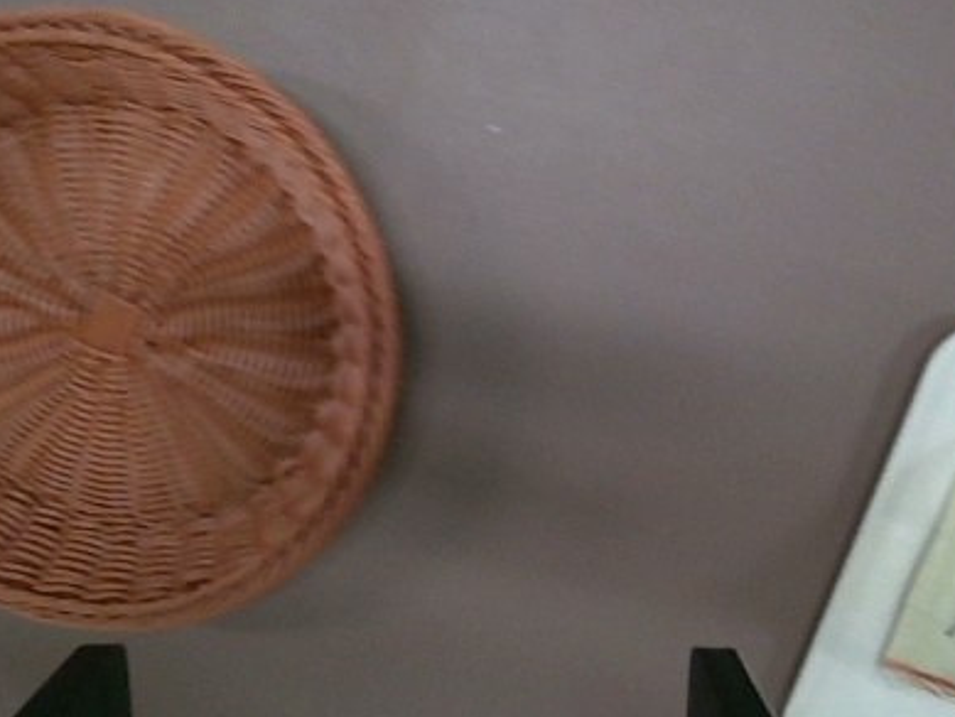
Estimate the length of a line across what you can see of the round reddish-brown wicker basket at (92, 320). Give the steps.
Actual size: about 29.1 cm
Edge pixels: (89, 11), (89, 624)
Size in pixels = 624 - 11 = 613 px
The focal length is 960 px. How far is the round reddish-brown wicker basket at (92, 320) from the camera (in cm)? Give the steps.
Distance = focal length * actual size / size in pixels = 960 * 29.1 / 613 = 45.6 cm
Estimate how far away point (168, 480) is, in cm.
49.6
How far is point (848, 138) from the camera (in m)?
0.46
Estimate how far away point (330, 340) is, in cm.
47.8
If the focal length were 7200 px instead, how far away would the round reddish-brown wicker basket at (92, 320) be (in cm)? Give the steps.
Distance = focal length * actual size / size in pixels = 7200 * 29.1 / 613 = 341.8 cm
